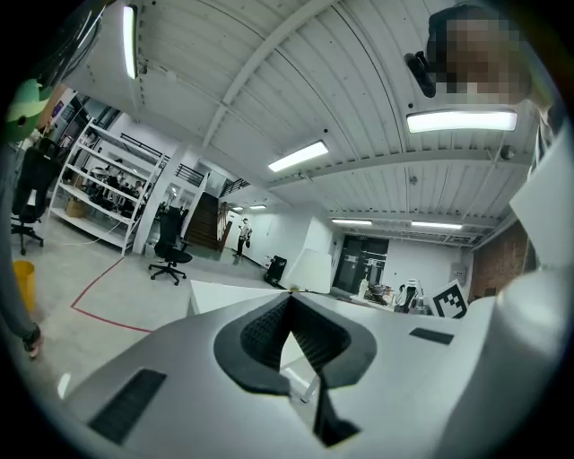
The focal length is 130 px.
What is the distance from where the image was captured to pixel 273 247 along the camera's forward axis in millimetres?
4584

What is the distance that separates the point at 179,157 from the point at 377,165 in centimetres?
386.9

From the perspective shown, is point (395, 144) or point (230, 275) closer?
point (395, 144)

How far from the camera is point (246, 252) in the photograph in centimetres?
559.8

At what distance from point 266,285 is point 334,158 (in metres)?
3.577

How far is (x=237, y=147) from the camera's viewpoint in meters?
2.691

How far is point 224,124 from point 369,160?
2.682 m

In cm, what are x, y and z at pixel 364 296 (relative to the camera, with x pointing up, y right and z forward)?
(-101.9, 114.4, 172.2)

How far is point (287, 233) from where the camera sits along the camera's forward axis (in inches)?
173.17

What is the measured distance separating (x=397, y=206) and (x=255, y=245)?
4945 mm

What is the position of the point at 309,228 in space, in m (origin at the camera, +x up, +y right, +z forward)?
(-0.011, 0.663, 3.950)

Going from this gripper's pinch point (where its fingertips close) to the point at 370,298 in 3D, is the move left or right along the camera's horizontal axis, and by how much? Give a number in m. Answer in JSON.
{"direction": "right", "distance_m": 1.235}

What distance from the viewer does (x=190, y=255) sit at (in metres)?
2.133

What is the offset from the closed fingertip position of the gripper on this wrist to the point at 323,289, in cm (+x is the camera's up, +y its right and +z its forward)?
(-22.1, 15.2, 45.2)

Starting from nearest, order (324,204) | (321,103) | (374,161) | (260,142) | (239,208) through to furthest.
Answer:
(321,103), (374,161), (260,142), (324,204), (239,208)

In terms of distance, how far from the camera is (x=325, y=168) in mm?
2500

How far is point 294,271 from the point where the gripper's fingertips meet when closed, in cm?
50.7

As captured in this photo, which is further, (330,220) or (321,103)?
(330,220)

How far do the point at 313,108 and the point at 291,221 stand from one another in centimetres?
335.7

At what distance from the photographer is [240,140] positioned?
242.9cm

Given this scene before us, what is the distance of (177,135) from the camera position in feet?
7.153

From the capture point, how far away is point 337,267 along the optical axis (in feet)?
17.046

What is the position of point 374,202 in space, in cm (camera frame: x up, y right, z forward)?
(64.4, 218.2, 302.5)

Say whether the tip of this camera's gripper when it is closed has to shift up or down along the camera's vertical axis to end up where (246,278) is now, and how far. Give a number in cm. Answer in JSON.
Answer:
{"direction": "down", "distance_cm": 142.7}

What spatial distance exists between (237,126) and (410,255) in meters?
5.934

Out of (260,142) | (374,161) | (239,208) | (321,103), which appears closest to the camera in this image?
(321,103)
